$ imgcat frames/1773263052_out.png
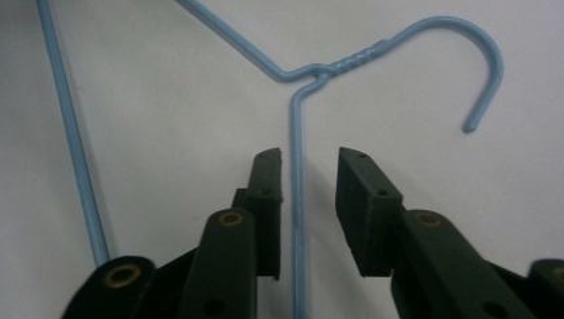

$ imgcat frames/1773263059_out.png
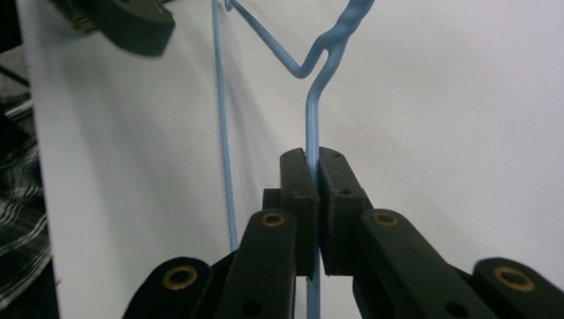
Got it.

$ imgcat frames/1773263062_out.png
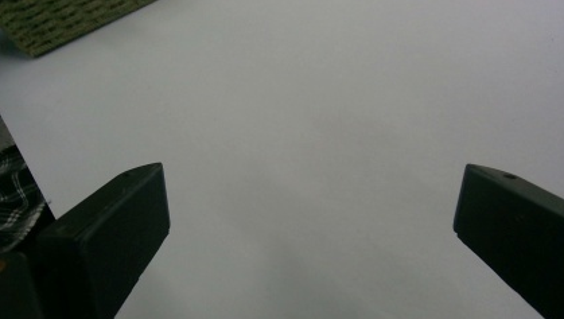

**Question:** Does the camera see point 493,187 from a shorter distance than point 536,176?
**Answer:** yep

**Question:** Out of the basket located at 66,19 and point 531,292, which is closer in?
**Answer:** point 531,292

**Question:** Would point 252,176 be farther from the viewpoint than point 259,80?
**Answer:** nope

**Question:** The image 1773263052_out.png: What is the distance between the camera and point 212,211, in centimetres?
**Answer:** 12.4

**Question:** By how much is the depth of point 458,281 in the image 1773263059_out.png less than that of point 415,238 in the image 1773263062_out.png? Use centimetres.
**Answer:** 13.2

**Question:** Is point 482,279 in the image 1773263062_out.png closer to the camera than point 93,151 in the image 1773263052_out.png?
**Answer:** nope

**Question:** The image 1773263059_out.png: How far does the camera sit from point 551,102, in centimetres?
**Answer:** 19.7

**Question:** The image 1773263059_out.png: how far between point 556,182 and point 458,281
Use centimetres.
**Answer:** 18.5

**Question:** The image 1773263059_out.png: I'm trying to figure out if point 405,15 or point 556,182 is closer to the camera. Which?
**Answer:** point 556,182

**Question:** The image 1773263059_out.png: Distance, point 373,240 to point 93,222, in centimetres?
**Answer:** 20.3

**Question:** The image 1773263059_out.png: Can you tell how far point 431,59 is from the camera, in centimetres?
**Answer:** 22.1

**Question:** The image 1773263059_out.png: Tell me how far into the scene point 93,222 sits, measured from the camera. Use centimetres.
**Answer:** 20.0

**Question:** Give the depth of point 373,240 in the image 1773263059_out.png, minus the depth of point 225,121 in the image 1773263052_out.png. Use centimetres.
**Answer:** -7.2

